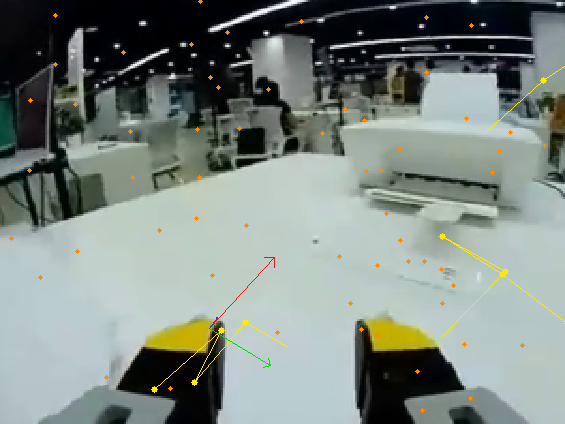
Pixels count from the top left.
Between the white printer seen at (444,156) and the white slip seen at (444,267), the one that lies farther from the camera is the white printer.
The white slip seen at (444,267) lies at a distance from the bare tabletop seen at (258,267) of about 24.0 cm.
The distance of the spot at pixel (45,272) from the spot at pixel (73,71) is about 347.1 cm.
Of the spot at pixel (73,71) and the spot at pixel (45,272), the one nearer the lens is the spot at pixel (45,272).
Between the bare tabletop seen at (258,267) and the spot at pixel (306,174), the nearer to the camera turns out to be the bare tabletop seen at (258,267).
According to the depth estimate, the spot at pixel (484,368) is 19.8 cm from the camera.
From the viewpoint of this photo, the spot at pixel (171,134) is 278.1 cm away.
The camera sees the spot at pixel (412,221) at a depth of 50.2 cm.
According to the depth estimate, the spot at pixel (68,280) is 36.5 cm from the camera.
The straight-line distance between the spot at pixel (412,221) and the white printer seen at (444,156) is 16.0 cm.
